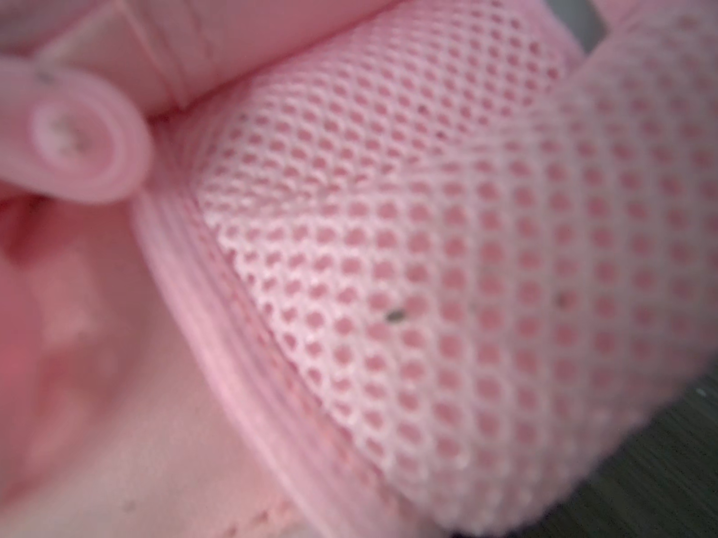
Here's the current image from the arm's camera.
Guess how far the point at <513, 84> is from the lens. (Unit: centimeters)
6.5 centimeters
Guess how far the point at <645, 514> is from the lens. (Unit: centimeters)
10.4 centimeters
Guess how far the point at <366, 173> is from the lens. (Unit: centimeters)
6.2 centimeters
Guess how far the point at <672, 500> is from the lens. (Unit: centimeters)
10.3 centimeters
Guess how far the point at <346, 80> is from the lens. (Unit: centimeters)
6.5 centimeters
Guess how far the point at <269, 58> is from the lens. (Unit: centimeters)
6.5 centimeters
